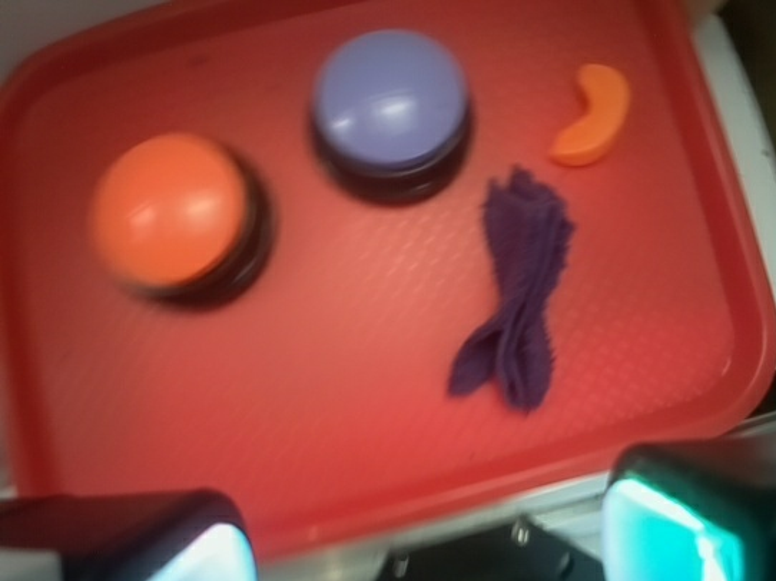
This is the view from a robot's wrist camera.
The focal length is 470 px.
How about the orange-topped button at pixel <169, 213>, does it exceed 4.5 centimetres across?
Yes
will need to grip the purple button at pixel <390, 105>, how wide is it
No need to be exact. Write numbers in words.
Seven centimetres
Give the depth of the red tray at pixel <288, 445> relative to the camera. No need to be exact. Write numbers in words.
Twenty-five centimetres
